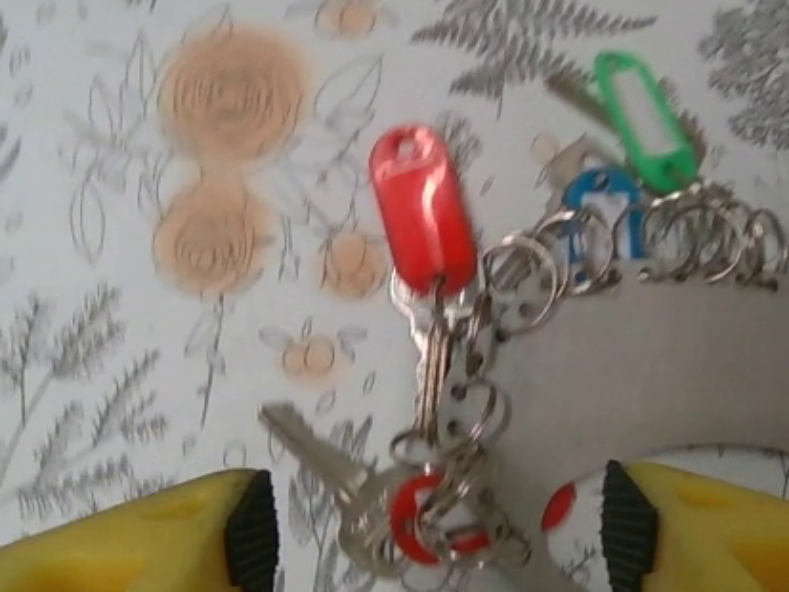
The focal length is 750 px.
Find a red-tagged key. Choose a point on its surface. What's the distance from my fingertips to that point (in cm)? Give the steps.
Where the fingertips would meet: pixel (441, 503), depth ≈ 9.3 cm
Red-tagged key: pixel (428, 228), depth ≈ 19.8 cm
Ahead = object depth - fingertip depth = 19.8 - 9.3 = 10.5 cm
Right of the fingertips ≈ -0.2 cm
Down from the fingertips ≈ -3.3 cm
Distance = √(ahead² + right² + down²) = √(10.5² + (-0.2)² + (-3.3)²) = 11.0 cm
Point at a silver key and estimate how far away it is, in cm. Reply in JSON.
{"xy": [360, 487], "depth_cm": 18.8}
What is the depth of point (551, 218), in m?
0.213
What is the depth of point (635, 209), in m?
0.215
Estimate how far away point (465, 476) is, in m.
0.190
